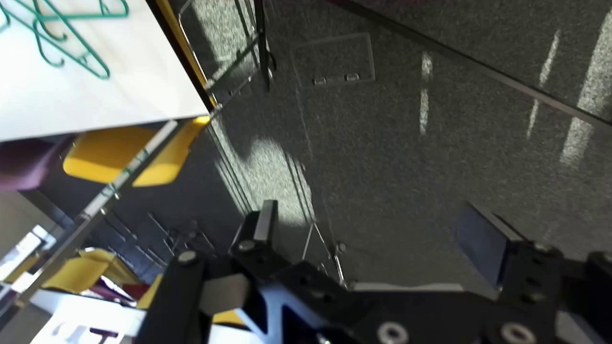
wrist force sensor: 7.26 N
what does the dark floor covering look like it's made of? Carpet, by the look of it
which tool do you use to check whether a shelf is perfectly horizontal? A spirit level
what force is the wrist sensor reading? The wrist sensor reads 7.26 N.
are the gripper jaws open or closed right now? The jaws are open, with a clear gap between them.
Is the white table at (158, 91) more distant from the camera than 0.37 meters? yes
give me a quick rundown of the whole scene The view is tilted, showing a dark grey floor with patches of sunlight on it. On the left there's a white tabletop with green hangers on it, plus yellow and purple chairs and another white surface further back. Black gripper parts fill the bottom edge.
